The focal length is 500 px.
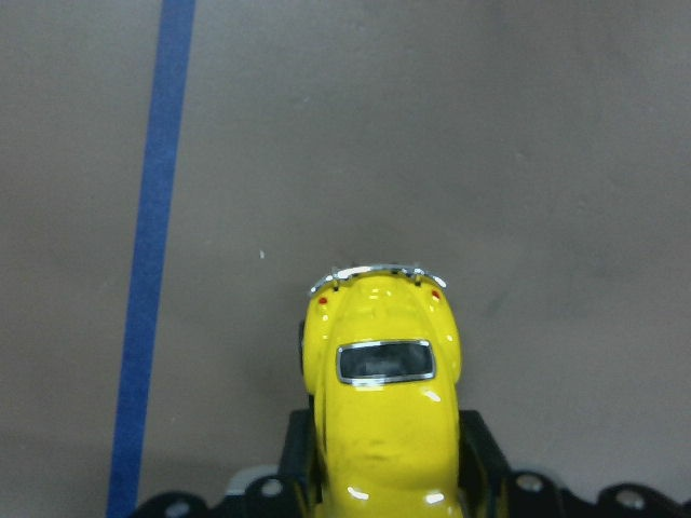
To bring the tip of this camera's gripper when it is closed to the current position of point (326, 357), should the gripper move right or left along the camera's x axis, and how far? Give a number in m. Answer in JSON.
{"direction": "left", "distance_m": 0.018}

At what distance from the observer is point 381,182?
16.2 cm

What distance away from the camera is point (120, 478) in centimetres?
17.2

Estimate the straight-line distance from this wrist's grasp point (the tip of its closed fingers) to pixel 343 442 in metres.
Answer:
0.035

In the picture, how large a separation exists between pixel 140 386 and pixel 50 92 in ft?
0.327

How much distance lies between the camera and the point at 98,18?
0.155 m

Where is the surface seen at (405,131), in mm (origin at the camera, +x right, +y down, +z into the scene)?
(17, -40, 160)

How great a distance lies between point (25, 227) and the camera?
0.162m

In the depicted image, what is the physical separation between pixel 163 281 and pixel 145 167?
3.7 centimetres

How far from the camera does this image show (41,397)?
0.168m

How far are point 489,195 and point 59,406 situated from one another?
0.160m

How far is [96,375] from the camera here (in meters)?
0.168

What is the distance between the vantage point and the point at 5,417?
0.169 metres

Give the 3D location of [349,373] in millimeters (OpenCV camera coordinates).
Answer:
(-1, 32, 133)

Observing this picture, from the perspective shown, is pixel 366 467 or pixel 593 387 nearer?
pixel 366 467

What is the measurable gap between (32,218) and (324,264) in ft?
0.314

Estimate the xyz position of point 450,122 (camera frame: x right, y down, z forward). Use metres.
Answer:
(0.032, -0.043, 0.160)

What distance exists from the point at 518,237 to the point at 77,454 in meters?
0.167

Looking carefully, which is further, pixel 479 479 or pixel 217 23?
pixel 217 23

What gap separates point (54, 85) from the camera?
6.17 inches

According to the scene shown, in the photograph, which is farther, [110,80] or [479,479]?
[110,80]

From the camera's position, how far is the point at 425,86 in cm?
15.9

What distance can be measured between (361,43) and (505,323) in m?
0.103

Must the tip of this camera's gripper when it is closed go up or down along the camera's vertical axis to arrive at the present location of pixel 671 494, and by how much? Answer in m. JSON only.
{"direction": "down", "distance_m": 0.025}

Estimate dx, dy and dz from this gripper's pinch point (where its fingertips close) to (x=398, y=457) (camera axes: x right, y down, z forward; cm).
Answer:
(0.1, -0.8, -3.1)
